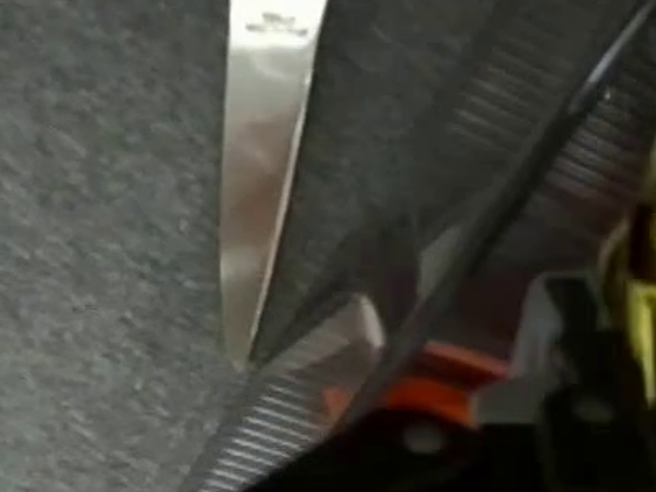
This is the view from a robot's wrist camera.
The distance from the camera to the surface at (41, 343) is 0.245 meters.
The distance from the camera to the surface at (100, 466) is 0.267 meters.
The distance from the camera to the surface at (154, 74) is 0.213 meters.
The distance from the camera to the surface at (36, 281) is 0.235 meters.
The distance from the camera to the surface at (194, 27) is 0.208 meters.
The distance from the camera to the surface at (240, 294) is 0.244 meters.
